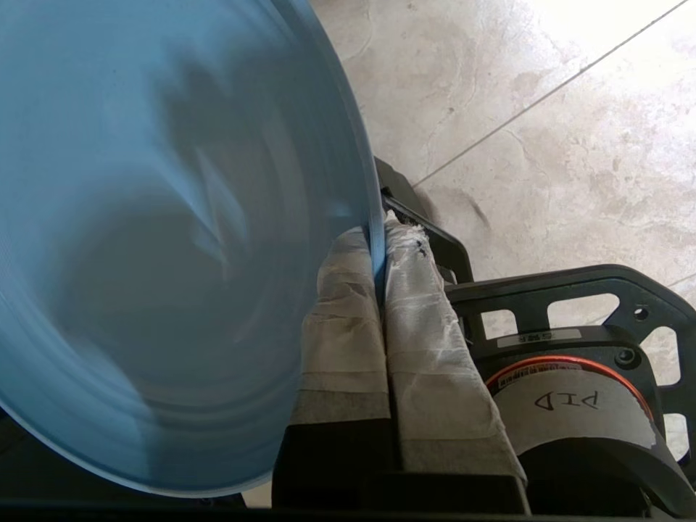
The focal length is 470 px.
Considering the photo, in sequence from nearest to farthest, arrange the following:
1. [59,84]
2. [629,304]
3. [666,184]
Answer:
[59,84]
[629,304]
[666,184]

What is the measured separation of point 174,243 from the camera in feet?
0.58

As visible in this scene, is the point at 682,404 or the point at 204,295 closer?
the point at 204,295

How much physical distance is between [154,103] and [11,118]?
2.11 inches

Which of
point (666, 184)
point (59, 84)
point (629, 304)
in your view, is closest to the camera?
point (59, 84)

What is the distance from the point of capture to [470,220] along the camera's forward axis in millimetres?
694

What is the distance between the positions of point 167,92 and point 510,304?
0.694 ft

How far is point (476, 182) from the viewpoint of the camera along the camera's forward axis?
0.67 m

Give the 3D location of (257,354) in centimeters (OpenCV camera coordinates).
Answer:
(-3.3, 3.4, 17.1)

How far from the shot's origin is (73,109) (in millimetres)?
163

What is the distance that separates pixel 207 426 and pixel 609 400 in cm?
18.3

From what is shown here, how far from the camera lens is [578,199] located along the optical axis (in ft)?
2.14

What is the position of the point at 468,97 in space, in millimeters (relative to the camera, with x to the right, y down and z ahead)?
(160, -218, 624)

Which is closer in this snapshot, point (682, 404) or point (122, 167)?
point (122, 167)

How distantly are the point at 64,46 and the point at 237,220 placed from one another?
0.08m

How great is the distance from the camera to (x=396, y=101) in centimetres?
64.3

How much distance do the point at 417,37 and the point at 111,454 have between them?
1.939ft

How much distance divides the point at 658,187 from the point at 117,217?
2.219ft

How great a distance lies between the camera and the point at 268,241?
0.530ft

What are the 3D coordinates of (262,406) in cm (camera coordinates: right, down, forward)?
(-3.1, 5.2, 16.7)

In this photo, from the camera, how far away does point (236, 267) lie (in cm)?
17.2

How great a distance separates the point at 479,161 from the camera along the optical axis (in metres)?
0.66

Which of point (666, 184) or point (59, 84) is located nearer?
point (59, 84)
